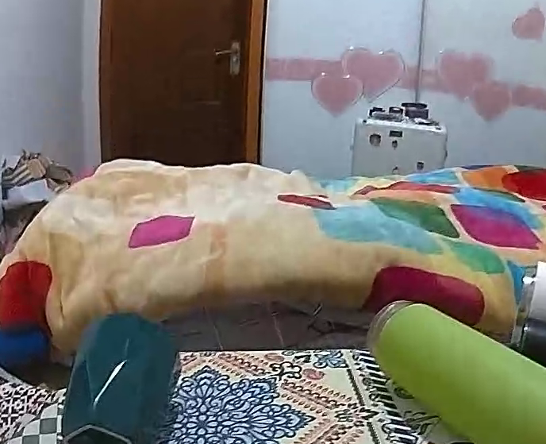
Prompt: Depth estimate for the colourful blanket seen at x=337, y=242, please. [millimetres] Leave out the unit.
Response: 621

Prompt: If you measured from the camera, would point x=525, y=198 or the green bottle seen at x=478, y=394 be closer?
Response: green bottle seen at x=478, y=394

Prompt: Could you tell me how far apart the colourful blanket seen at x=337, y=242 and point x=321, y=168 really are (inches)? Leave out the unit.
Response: 65

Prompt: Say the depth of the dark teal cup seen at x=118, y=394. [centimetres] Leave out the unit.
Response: 25

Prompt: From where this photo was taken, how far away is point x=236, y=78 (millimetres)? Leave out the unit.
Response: 2717

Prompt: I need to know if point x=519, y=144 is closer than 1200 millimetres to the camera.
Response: No

